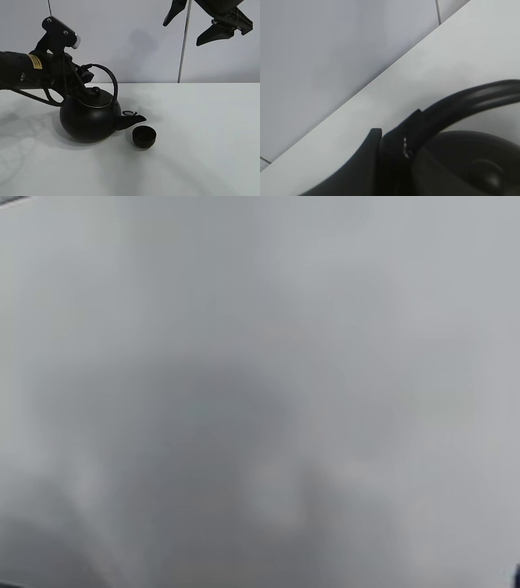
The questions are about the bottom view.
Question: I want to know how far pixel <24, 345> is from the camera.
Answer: Roughly 18.7 in.

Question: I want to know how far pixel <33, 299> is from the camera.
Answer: Roughly 18.9 in.

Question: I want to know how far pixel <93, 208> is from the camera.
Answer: Roughly 18.9 in.

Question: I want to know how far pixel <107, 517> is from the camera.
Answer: Roughly 16.9 in.

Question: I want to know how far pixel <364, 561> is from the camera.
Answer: Roughly 14.9 in.

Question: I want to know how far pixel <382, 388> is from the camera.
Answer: Roughly 15.5 in.

